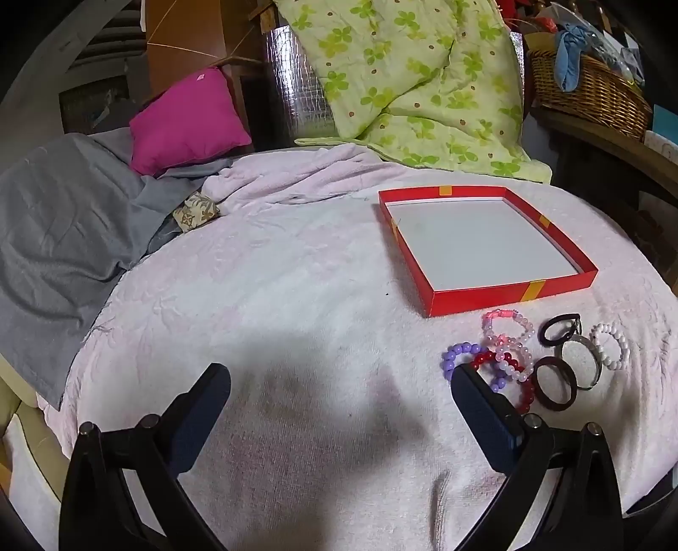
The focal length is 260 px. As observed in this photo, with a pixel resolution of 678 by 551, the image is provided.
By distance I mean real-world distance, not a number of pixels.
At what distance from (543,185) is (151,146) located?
1.131 metres

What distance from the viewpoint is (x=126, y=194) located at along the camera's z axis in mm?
469

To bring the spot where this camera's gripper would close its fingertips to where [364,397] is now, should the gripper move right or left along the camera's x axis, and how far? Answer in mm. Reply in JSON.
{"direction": "right", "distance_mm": 20}

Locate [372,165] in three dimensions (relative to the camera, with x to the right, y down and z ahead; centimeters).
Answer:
(7.7, -28.7, 54.2)

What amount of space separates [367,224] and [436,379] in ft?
0.862

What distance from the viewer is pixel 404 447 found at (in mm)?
156

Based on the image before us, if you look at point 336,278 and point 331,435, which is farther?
point 336,278

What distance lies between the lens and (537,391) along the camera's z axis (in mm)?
158

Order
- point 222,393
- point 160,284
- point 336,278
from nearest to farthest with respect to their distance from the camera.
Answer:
point 222,393
point 336,278
point 160,284

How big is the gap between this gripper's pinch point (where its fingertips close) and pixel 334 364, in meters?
0.089

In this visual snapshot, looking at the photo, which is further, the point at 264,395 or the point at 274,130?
the point at 274,130

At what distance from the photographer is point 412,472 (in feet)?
0.465

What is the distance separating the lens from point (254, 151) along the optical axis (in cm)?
82.0

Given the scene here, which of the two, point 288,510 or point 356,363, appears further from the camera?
point 356,363

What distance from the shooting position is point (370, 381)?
0.655 ft

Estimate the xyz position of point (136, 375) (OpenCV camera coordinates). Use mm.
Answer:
(-233, 97, 220)

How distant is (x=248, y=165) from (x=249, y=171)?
0.135 ft

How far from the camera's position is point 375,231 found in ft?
1.213

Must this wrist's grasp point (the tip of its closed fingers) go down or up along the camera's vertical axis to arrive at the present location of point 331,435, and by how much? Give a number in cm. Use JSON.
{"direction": "down", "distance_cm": 7.1}

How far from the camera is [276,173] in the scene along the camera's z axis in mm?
539

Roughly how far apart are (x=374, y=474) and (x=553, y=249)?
15.02 inches

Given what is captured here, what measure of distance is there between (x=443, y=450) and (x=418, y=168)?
0.651m

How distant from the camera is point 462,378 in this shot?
0.097m

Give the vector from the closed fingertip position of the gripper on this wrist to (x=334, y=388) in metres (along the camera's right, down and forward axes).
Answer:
(-0.003, 0.043, 0.068)

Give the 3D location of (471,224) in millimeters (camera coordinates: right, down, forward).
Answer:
(202, -101, 350)

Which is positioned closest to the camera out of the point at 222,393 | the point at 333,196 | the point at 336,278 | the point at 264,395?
the point at 222,393

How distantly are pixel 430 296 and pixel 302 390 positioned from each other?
139mm
